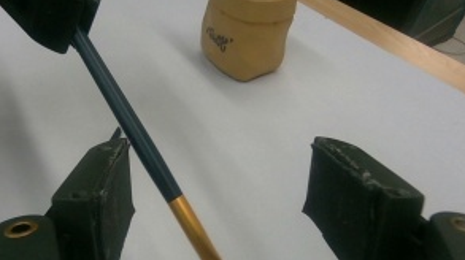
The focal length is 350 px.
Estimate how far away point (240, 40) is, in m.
0.297
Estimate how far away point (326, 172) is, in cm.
10.0
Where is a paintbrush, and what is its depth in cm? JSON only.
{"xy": [126, 114], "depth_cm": 13.1}
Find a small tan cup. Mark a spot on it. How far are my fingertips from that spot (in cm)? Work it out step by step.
Where the fingertips would meet: pixel (223, 201), depth ~ 11.2 cm
Small tan cup: pixel (249, 13), depth ~ 27.8 cm
Ahead = object depth - fingertip depth = 27.8 - 11.2 = 16.6 cm
Right of the fingertips ~ 3.5 cm
Down from the fingertips ~ -14.0 cm
Straight-line distance = sqrt(ahead**2 + right**2 + down**2) = sqrt(16.6**2 + 3.5**2 + (-14.0)**2) = 22.0 cm
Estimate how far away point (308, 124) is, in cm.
29.1
